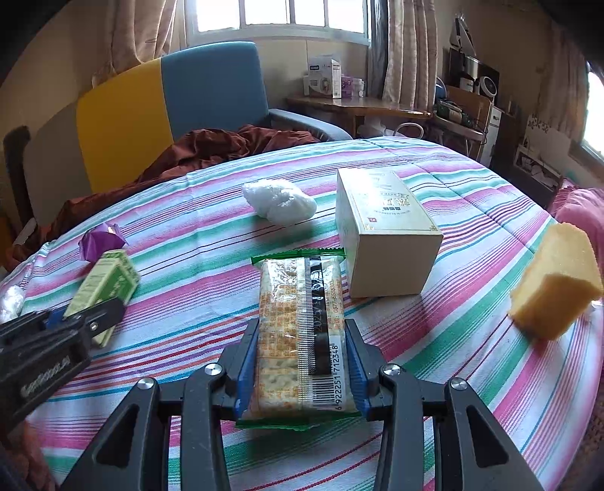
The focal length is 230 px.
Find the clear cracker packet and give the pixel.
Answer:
(299, 325)

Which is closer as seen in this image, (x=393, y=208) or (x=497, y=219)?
(x=393, y=208)

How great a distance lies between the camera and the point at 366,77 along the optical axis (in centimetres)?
106.8

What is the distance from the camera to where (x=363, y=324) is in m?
0.13

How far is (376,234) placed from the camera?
0.12m

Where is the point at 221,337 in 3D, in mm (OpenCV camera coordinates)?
(-47, 44, 129)

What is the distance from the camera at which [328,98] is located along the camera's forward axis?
88.6 cm

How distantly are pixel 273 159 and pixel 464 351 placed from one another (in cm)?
33.6

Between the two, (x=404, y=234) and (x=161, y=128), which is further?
(x=161, y=128)

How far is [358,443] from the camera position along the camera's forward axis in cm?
8.2

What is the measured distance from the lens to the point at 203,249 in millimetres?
186

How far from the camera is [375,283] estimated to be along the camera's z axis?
0.14 m

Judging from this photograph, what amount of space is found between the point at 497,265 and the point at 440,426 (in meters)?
0.18

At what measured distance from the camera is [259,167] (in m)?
0.30

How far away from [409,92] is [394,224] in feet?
4.89

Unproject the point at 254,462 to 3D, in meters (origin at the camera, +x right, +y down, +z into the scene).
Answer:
(-0.021, 0.092, 0.077)

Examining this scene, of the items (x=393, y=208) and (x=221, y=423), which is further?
(x=393, y=208)

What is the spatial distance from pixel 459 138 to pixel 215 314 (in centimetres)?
193.5
